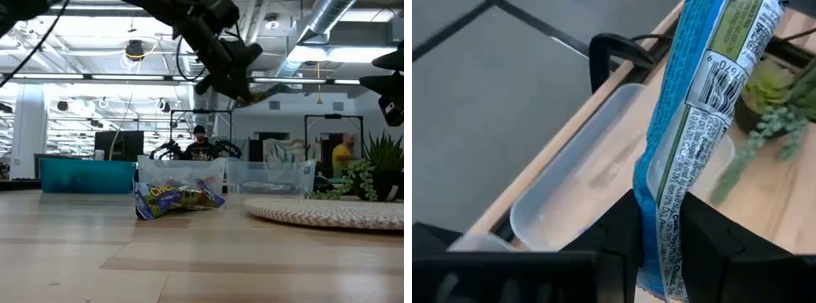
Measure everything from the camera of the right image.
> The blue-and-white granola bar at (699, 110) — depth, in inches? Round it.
3 inches
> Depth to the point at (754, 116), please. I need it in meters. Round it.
0.31 meters
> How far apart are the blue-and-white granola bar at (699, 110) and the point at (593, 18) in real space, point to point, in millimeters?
1786 millimeters
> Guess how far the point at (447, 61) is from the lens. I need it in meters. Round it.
1.51 meters
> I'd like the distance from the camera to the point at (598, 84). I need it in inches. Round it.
18 inches
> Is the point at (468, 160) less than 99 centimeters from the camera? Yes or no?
no
